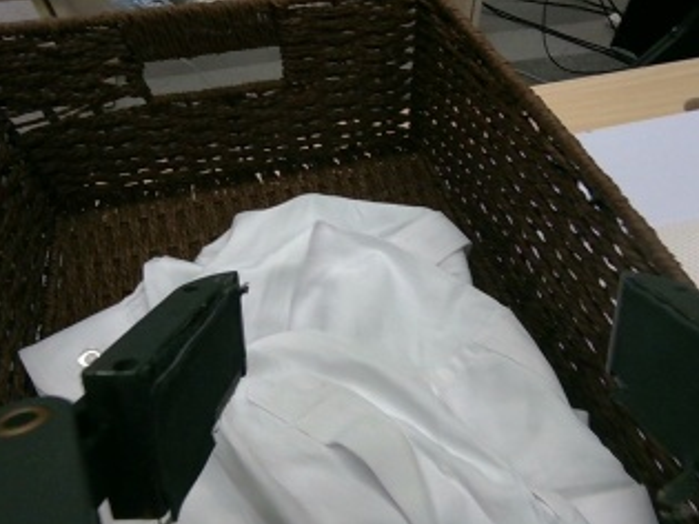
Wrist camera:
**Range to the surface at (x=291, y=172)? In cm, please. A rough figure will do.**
34cm

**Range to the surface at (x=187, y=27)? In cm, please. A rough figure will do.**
26cm

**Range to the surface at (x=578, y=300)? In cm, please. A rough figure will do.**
20cm

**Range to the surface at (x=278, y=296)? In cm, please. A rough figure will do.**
24cm

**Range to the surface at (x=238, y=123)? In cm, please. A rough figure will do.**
30cm

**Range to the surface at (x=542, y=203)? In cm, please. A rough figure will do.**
21cm

